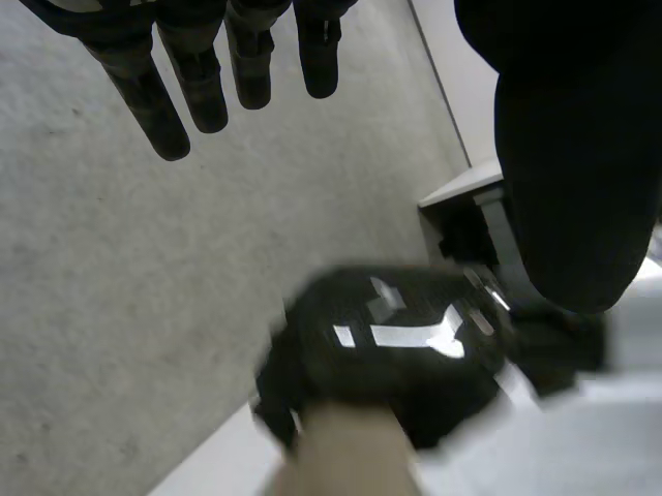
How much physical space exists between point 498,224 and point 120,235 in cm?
132.7

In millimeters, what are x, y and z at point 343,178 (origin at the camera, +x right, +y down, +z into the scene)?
(38, -238, 1317)

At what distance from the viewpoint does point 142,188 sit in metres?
0.732

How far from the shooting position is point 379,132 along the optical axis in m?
1.631

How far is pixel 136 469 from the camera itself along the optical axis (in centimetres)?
60.4

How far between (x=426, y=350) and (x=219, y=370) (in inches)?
26.53

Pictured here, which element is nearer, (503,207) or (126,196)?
(126,196)

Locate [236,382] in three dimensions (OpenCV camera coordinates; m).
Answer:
(-0.186, 0.256, 0.787)

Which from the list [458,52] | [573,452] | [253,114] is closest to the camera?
[573,452]

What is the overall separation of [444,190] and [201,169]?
1.286 m

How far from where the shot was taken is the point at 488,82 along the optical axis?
229.2cm

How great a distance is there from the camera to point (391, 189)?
5.206ft

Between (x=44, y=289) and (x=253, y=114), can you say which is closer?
(x=44, y=289)

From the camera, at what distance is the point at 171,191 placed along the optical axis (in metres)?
0.781

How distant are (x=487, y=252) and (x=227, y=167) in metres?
1.340

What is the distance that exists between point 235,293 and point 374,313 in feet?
2.298

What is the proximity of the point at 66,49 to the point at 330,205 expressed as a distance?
724mm

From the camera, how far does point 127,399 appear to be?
62.0 cm

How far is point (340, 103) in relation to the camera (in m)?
1.433

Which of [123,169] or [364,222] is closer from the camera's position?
[123,169]

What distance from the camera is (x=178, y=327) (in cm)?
72.1

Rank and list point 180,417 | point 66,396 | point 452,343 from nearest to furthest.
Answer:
1. point 452,343
2. point 66,396
3. point 180,417

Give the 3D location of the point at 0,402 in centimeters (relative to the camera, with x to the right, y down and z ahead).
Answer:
(-41.2, 18.8, 50.1)
